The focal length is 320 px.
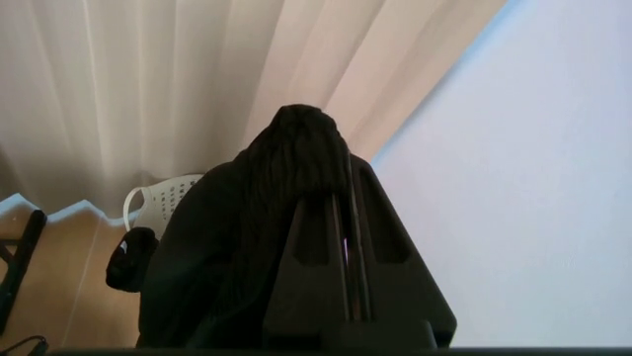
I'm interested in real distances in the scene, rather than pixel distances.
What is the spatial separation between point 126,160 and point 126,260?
1.015 ft

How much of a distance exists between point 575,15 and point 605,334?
50.6 cm

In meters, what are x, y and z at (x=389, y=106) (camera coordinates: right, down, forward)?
(0.204, -0.196, 0.871)

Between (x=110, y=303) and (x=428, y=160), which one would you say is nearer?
(x=428, y=160)

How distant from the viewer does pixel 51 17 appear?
0.606m

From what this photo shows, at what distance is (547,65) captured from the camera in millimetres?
567

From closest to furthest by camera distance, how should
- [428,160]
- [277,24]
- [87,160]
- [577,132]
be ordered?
[577,132], [277,24], [428,160], [87,160]

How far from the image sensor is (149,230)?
0.946m

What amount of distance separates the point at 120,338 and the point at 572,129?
4.318ft

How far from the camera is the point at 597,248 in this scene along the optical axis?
471 mm

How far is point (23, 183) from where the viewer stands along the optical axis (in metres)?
0.972

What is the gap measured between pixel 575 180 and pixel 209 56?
72.4cm

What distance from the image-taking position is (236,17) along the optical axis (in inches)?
24.70

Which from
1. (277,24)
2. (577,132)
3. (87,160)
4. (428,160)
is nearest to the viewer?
(577,132)

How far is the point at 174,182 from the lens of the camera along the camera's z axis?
3.515ft

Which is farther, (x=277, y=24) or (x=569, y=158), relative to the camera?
(x=277, y=24)

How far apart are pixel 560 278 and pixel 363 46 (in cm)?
56.9

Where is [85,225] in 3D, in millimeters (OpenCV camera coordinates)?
(-856, 176, 1186)

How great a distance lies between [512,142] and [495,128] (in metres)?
0.052

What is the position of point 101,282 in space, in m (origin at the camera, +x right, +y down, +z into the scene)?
(-0.739, 0.358, 1.100)

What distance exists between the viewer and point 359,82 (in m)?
0.792

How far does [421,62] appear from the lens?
0.761 meters

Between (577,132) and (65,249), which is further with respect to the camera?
(65,249)
